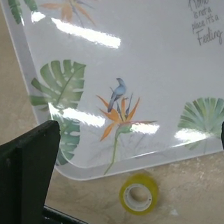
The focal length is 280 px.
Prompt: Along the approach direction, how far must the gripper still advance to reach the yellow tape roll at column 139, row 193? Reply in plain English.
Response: 0.041 m more.

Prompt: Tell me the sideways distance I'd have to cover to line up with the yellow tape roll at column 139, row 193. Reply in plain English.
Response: That's 0.003 m left.

